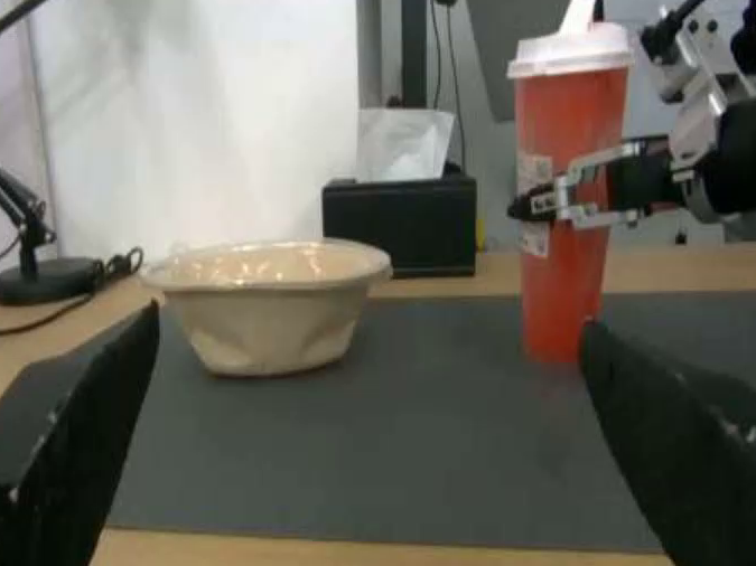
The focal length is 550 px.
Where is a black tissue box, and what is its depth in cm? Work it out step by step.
Pixel: (421, 222)
Edges: (324, 229), (476, 223)
Size in the image = sqrt((476 - 324)**2 + (229 - 223)**2) = 152 px
Real size ~ 19.6 cm
Depth = focal length * real size / size in the image = 550 * 19.6 / 152 = 70.9 cm
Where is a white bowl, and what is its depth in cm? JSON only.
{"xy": [260, 309], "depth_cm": 42.0}
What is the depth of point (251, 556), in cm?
28.8
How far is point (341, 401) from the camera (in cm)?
42.4
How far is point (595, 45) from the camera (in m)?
0.38
